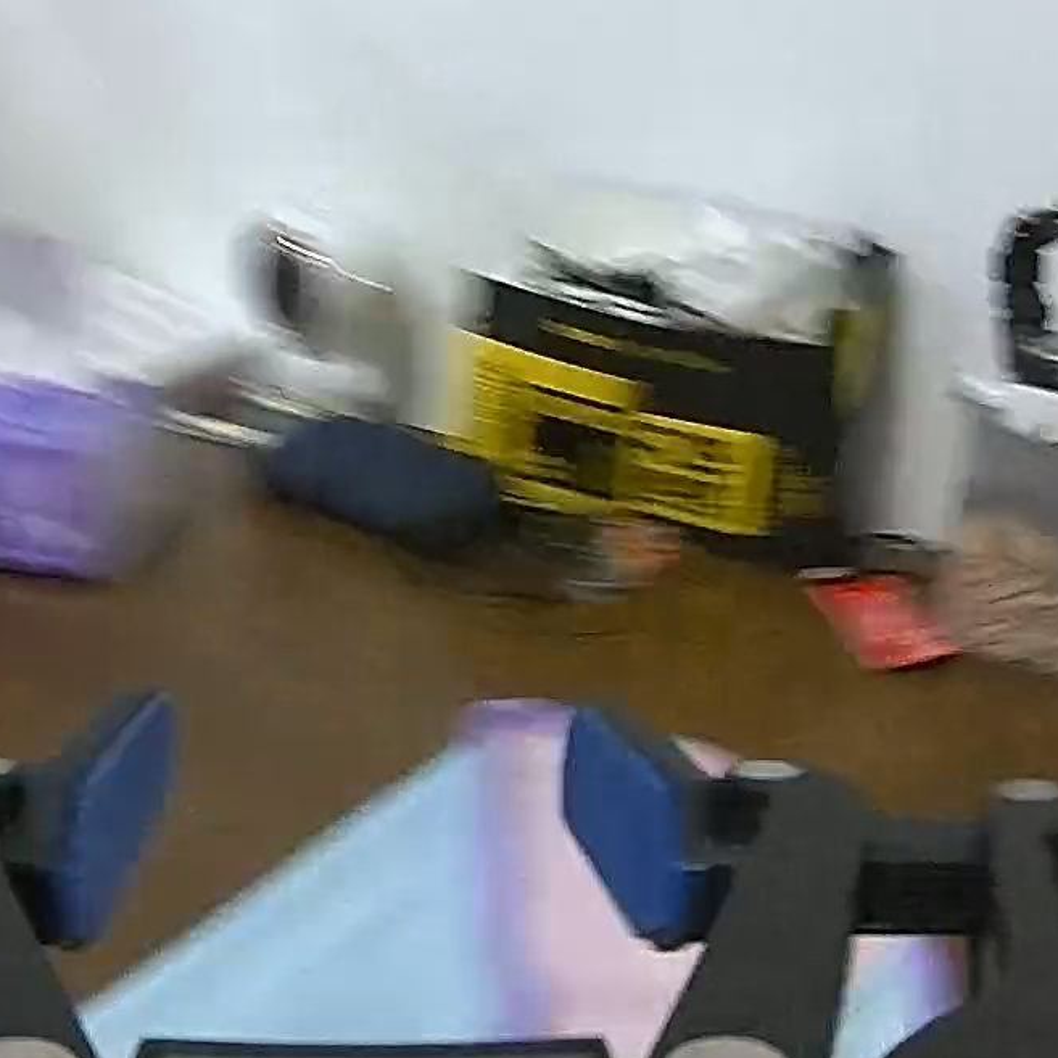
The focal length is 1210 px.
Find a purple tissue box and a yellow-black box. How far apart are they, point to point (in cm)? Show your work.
Purple tissue box: at (34, 475), depth ≈ 50.7 cm
Yellow-black box: at (598, 403), depth ≈ 53.5 cm
Offset across the image ≈ 24.9 cm
Depth offset = 53.5 - 50.7 = 2.8 cm
Straight-line distance = √(offset across the image² + depth offset²) = √(24.9² + 2.8²) = 25.1 cm
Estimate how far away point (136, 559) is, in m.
0.533
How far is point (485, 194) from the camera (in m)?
0.660
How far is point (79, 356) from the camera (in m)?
0.530
